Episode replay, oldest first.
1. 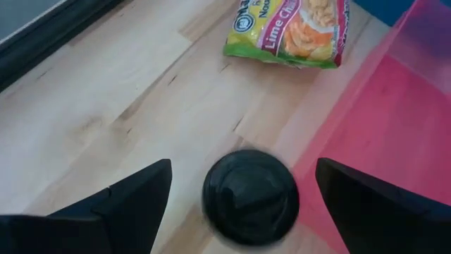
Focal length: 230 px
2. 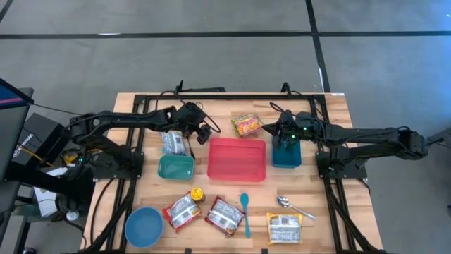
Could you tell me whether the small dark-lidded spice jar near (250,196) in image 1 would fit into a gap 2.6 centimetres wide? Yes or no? no
